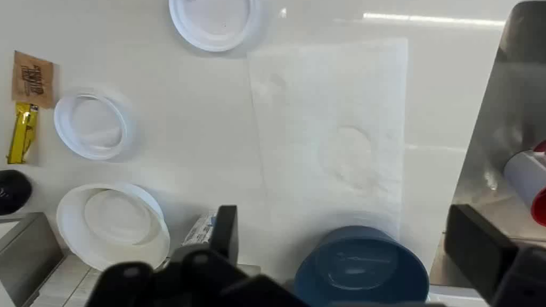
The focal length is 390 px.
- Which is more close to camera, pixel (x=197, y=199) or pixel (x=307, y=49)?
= pixel (x=307, y=49)
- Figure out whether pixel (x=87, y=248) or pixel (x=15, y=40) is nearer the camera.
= pixel (x=15, y=40)
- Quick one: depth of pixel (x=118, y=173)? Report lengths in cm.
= 55.3
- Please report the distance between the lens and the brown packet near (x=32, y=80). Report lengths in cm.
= 50.3
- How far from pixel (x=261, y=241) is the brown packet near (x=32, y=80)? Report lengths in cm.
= 37.7
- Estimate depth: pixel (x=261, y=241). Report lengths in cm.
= 58.0
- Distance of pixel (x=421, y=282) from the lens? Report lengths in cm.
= 52.8
